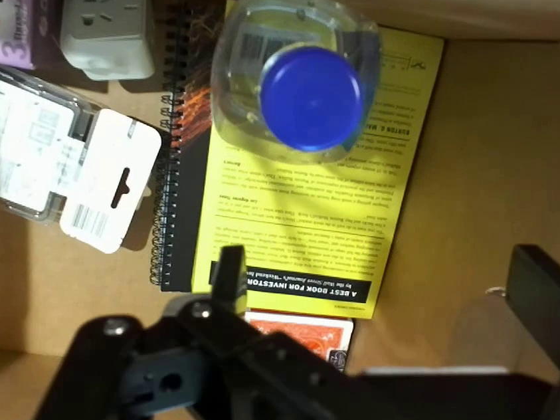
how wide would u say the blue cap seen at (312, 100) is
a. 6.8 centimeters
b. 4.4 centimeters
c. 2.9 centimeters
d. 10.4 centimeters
c. 2.9 centimeters
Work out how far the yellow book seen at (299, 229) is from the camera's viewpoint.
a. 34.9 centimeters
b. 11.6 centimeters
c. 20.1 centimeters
a. 34.9 centimeters
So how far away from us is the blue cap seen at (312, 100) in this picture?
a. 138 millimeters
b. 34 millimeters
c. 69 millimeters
a. 138 millimeters
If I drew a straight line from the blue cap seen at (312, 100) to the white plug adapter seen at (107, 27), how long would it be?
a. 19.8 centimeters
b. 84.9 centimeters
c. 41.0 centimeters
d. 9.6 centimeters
a. 19.8 centimeters
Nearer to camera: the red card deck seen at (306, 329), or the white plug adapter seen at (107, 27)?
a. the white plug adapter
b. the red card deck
a. the white plug adapter
